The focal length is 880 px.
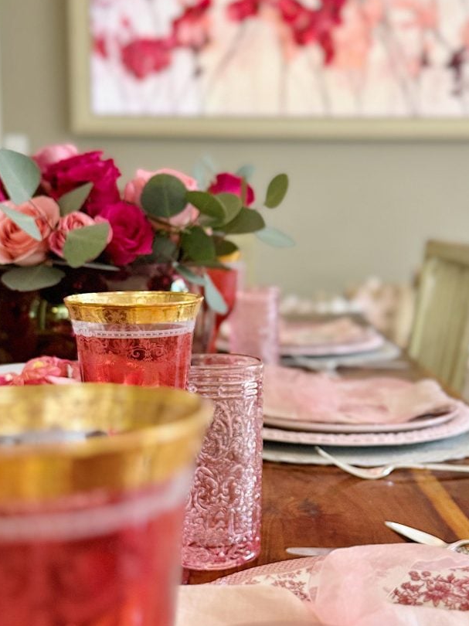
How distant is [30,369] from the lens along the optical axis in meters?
0.69

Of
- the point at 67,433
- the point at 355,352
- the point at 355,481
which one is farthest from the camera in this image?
the point at 355,352

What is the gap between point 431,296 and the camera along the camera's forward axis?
2.23 meters

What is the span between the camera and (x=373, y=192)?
3142 millimetres

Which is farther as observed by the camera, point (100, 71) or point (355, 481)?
point (100, 71)

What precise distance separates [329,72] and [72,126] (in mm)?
915

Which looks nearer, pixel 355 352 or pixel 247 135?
pixel 355 352

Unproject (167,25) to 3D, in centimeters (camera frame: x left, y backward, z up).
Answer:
(23, -304, 99)

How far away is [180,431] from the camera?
0.26 metres

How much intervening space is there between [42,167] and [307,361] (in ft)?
2.21

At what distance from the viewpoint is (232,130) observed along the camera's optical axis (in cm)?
307

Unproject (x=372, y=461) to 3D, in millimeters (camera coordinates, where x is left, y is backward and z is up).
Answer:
(-136, -863, -147)

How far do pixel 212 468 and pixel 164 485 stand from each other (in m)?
0.35

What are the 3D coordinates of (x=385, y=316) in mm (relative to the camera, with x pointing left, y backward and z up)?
(-508, -2939, -12)

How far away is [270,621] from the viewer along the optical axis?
45 centimetres

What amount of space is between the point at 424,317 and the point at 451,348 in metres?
0.25

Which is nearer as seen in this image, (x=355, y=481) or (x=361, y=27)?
(x=355, y=481)

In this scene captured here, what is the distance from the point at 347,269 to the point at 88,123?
3.42 ft

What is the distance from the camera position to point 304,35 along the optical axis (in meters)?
3.06

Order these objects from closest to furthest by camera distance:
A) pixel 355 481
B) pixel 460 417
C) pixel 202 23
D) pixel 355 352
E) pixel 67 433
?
pixel 67 433 → pixel 355 481 → pixel 460 417 → pixel 355 352 → pixel 202 23

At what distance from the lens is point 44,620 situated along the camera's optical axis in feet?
0.83

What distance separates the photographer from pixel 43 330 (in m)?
0.94

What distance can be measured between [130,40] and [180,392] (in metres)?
2.93
